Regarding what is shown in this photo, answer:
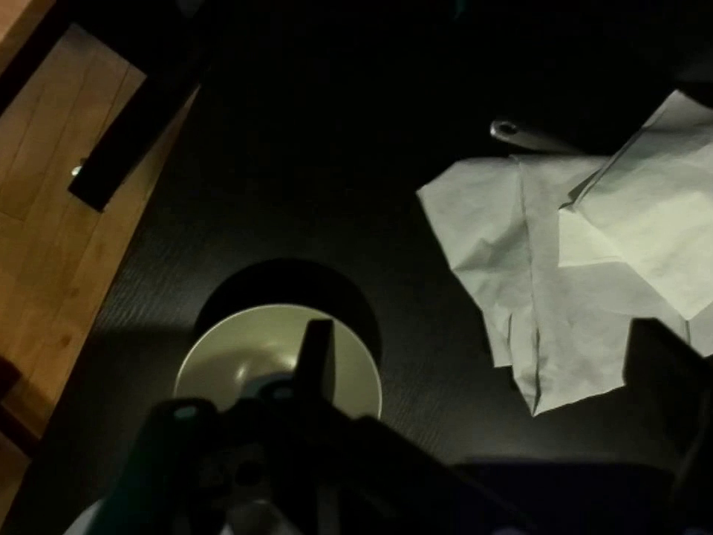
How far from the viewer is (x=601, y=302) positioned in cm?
49.6

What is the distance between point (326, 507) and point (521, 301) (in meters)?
0.421

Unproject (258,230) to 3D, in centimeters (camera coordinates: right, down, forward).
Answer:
(-8.4, -3.2, 47.4)

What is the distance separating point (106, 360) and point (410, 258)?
0.279m

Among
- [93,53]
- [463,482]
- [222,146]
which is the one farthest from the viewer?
[93,53]

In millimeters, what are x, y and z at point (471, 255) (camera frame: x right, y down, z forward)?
(105, -10, 487)

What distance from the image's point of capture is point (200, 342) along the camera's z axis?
0.443 m

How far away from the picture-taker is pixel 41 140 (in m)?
1.197

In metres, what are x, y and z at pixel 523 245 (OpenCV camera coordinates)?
(0.150, -0.020, 0.484)

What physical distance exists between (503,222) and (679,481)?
421mm

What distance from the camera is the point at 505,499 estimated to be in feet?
0.250

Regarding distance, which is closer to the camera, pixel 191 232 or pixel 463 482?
pixel 463 482

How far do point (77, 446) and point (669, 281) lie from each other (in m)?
0.550

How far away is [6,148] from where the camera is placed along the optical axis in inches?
47.06

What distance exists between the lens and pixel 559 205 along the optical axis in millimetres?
481

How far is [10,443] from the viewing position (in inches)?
49.80

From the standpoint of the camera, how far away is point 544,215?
0.480 metres

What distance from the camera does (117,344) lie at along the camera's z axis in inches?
18.92

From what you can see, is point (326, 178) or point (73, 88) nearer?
point (326, 178)

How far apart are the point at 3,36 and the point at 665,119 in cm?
57.4

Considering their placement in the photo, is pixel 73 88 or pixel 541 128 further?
pixel 73 88

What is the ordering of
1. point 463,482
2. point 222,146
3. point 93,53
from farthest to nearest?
point 93,53, point 222,146, point 463,482

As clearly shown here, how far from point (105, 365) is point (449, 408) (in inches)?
12.24
